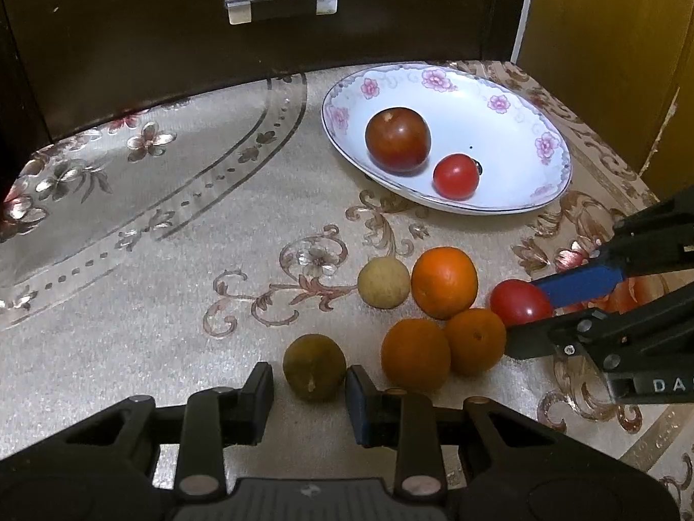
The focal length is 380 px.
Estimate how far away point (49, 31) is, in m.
0.19
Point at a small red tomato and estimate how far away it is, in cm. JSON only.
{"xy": [456, 176], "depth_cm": 20.4}
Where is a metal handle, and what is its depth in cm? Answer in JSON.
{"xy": [281, 8], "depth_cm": 23.7}
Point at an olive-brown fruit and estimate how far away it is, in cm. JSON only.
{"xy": [314, 373], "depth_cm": 14.9}
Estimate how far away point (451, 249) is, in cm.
16.9
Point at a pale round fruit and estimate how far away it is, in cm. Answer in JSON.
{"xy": [384, 283], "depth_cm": 17.5}
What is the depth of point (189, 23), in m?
0.24
